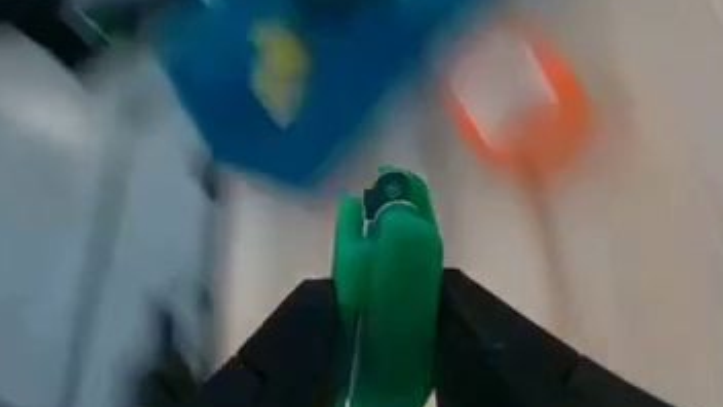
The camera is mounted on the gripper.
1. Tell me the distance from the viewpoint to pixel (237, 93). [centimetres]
52 centimetres or so.
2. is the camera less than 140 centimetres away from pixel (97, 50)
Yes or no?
Yes
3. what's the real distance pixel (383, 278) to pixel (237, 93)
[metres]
Estimated: 0.45 metres.
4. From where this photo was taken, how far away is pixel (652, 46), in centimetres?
31 centimetres, roughly.
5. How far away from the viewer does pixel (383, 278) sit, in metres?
It's about 0.09 metres away.
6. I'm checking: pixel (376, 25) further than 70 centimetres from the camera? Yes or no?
No
